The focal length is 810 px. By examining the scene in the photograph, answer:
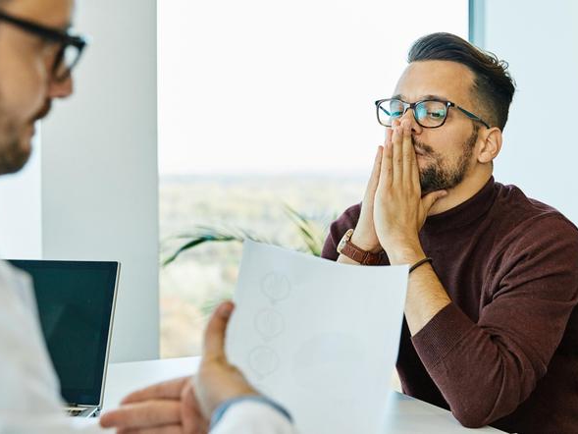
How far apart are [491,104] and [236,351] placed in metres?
0.84

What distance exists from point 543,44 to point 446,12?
383 mm

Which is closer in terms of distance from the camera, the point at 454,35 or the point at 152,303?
the point at 454,35

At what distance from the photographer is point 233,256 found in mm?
2696

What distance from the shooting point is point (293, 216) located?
2.76 metres

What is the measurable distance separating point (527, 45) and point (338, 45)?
712 mm

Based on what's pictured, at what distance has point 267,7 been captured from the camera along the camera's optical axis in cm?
273

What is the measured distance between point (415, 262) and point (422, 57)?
1.53 ft

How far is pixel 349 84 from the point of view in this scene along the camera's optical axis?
285 centimetres

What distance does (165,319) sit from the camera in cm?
235

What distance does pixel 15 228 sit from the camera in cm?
201

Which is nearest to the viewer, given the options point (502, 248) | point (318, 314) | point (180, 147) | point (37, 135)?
point (318, 314)

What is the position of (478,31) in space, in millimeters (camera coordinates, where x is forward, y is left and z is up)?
(3107, -730, 713)

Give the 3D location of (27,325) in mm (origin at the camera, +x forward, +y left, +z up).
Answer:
(597, 194, -81)

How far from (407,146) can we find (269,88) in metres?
1.14

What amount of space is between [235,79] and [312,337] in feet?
5.58

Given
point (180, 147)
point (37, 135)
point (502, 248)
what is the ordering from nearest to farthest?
point (502, 248), point (37, 135), point (180, 147)

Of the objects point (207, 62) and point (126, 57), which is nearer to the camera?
point (126, 57)

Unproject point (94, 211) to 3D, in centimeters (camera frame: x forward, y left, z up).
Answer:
(204, 49, 1)

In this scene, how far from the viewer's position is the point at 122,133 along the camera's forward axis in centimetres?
206

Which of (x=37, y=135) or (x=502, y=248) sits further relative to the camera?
(x=37, y=135)

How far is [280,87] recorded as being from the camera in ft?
9.03

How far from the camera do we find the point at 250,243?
1210mm
